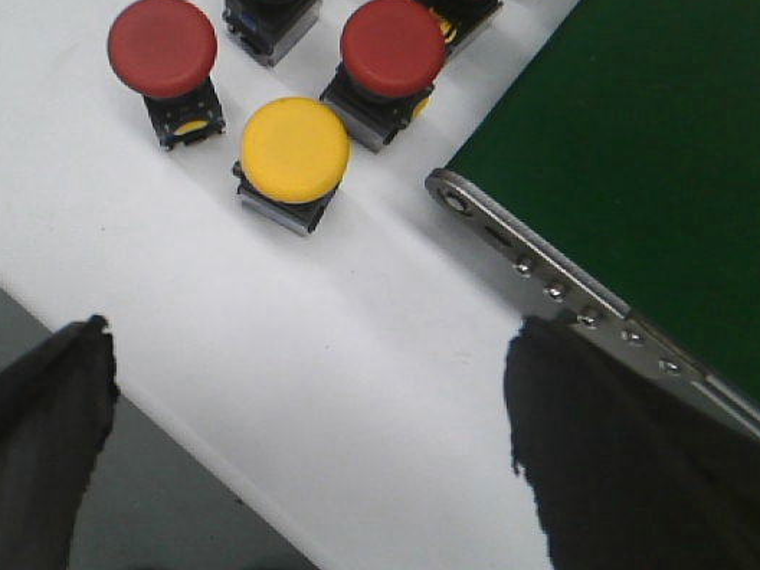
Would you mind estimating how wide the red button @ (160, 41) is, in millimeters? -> approx. 37 mm
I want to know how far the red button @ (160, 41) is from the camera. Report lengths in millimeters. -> approx. 247 mm
